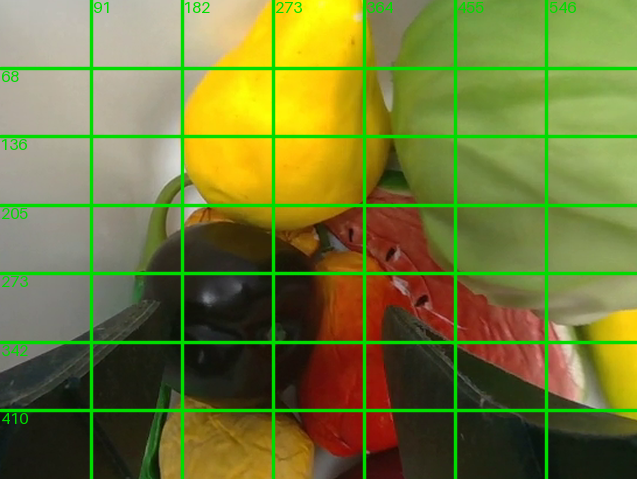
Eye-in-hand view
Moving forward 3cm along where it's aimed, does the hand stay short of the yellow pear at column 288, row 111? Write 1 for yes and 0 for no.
1
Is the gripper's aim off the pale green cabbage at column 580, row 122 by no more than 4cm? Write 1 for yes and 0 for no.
0
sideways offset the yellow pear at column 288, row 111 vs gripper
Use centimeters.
right 0.4
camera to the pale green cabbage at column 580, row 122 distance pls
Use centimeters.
9.7
